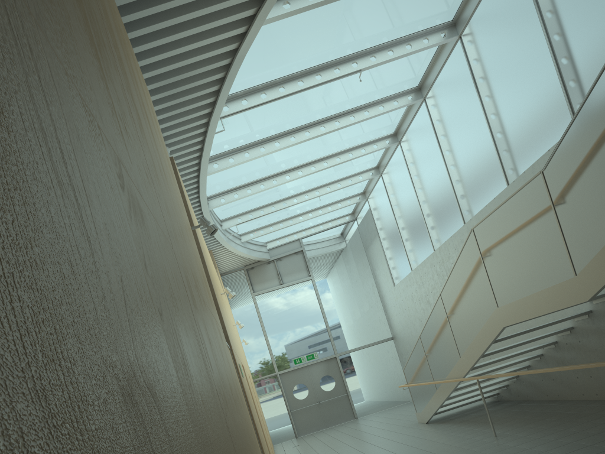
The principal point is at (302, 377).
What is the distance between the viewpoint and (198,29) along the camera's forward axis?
5.18 m

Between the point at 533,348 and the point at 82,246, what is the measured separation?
8.03 meters

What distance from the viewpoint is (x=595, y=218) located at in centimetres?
408

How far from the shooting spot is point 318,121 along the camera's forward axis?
9.27 m

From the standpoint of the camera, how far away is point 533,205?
480cm

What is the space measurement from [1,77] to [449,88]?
9.72 metres

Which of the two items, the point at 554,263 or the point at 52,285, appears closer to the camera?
the point at 52,285

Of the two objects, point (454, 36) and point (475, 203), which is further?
point (475, 203)

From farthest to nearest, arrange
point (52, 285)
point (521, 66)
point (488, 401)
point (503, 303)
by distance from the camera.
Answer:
point (488, 401), point (521, 66), point (503, 303), point (52, 285)

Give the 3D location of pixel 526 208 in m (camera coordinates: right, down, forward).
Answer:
(2.20, -1.65, 4.93)

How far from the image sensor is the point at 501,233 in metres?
5.47

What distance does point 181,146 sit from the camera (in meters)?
7.46

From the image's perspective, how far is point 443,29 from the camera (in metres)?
7.81

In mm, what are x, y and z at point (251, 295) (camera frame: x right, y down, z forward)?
(-1601, -2600, 15913)

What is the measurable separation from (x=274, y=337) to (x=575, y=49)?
11.2 meters

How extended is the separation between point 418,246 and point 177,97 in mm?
7239

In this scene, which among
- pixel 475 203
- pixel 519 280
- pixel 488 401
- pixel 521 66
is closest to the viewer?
pixel 519 280

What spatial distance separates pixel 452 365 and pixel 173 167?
504 centimetres

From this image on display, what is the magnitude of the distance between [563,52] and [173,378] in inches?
280

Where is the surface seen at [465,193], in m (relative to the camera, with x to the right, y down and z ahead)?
(2.96, -3.34, 9.09)

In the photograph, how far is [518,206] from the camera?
503 cm

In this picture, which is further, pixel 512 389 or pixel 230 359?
pixel 512 389

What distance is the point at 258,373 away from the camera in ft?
52.0
